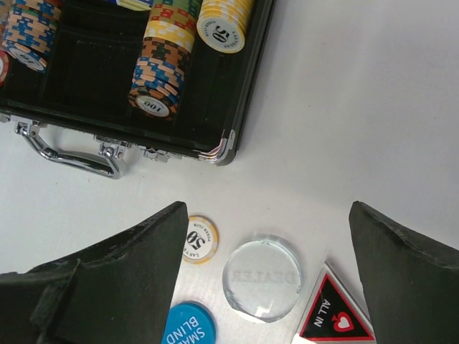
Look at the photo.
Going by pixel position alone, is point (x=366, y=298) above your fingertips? No.
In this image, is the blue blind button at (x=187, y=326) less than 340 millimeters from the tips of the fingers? Yes.
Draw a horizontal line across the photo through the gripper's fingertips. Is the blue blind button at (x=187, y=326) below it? Yes.
